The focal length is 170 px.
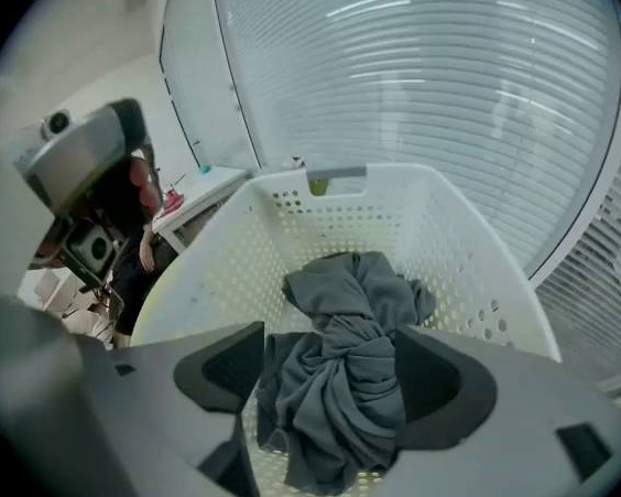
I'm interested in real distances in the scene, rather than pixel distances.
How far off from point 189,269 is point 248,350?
0.361 feet

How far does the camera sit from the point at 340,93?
0.302m

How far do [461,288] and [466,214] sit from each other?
76mm

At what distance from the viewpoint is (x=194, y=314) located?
14.4cm

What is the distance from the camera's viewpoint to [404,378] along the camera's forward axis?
0.212 ft

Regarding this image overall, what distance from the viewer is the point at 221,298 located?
0.565ft

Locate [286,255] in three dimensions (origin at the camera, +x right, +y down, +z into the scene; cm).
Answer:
(-4.4, 1.2, 30.4)

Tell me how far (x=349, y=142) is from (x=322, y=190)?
17.2 cm

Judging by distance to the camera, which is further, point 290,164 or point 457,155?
point 290,164

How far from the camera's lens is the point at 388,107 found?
25.6 centimetres

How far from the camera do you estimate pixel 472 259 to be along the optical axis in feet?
0.380

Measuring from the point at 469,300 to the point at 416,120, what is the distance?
1.067 ft

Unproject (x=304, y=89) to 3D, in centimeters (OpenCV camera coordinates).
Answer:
(-2.6, -44.4, 35.8)

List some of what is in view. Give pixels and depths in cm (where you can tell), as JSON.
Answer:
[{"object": "white plastic basket", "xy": [469, 263], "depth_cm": 12.0}, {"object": "dark grey garment", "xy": [351, 289]}]

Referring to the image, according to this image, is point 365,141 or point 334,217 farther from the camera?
point 365,141

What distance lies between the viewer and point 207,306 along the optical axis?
0.155m

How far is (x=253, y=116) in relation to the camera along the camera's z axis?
0.582m

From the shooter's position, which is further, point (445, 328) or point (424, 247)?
point (424, 247)
